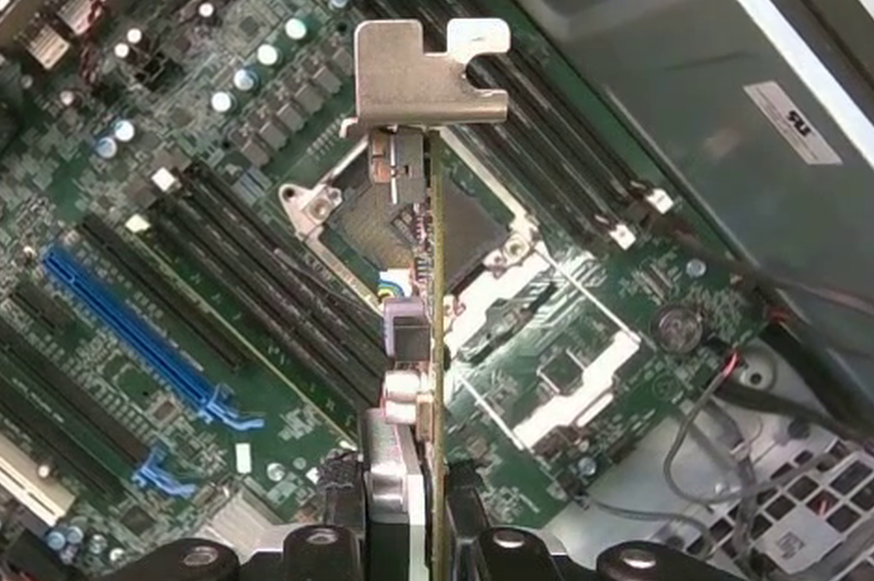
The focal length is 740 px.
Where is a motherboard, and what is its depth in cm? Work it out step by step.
Pixel: (140, 304)
Edges: (26, 50), (553, 515)
Apparent span = √((553 - 26)² + (515 - 50)²) = 703 px
Real span ≈ 30.2 cm
Depth = focal length · real span / apparent span = 740 · 30.2 / 703 = 31.8 cm
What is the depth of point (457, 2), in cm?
29.3
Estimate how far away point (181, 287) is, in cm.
30.8
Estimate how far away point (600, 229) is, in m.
0.308
